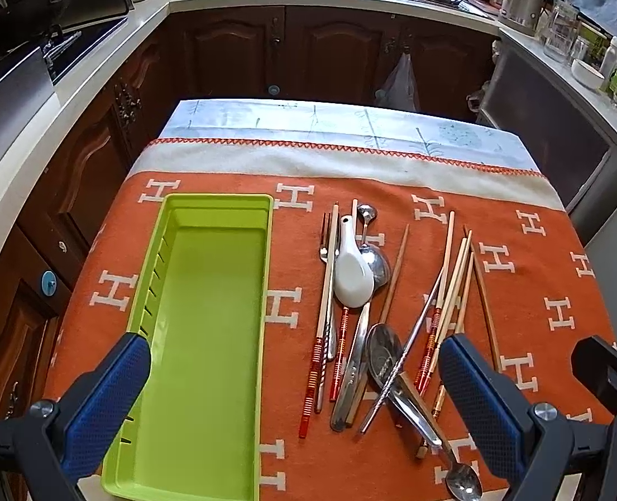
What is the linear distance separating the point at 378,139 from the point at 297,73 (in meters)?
0.656

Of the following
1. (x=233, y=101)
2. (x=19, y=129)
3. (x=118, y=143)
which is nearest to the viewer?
(x=19, y=129)

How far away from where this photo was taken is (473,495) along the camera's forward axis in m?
0.223

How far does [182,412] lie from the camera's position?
10.29 inches

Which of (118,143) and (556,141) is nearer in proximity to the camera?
(118,143)

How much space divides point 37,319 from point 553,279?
0.708 meters

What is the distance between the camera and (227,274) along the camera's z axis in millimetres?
349

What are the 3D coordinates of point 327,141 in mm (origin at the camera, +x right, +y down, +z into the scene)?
(30, -163, 500)

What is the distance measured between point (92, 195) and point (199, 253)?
0.331 m

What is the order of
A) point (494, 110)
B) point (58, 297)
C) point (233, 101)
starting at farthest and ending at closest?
point (494, 110) → point (233, 101) → point (58, 297)

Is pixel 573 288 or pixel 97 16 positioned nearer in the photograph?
pixel 573 288

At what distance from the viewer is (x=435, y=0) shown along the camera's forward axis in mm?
944

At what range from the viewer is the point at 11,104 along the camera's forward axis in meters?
0.306

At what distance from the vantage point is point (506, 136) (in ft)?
1.915

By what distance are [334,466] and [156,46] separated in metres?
1.007

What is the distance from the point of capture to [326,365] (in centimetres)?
30.2

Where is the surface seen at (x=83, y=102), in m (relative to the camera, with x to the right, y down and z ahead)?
(-0.358, -0.236, 0.427)

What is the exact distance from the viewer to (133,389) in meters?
0.092

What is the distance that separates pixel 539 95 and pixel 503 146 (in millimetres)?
473

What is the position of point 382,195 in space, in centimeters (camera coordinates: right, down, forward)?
(9.5, -7.0, 43.2)

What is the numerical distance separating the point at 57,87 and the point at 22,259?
1.013ft

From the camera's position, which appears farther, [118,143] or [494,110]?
[494,110]

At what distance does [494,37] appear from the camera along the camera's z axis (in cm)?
90.2
